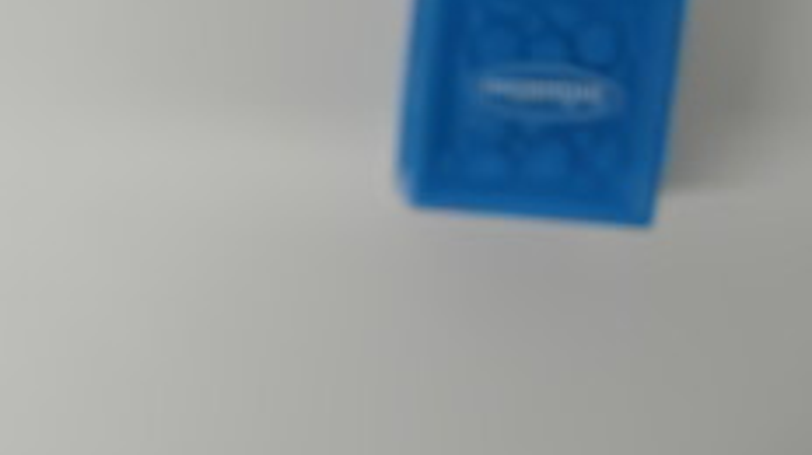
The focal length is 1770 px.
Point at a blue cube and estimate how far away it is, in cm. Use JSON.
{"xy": [540, 99], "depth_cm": 38.2}
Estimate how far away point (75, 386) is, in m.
0.450
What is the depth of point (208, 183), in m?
0.438
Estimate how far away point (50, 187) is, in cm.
44.0
